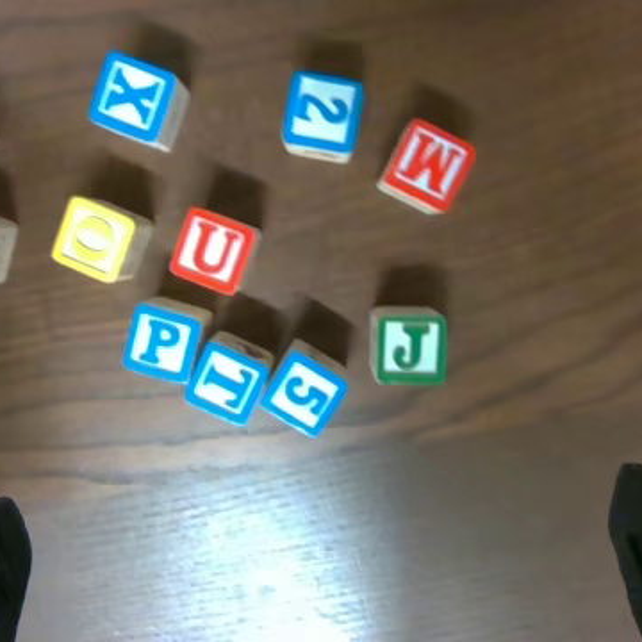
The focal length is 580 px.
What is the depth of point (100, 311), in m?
0.286
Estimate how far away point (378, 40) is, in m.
0.264
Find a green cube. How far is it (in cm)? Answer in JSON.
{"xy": [409, 329], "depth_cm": 25.1}
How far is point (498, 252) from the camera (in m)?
0.276
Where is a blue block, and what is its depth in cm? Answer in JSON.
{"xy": [307, 391], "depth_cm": 25.7}
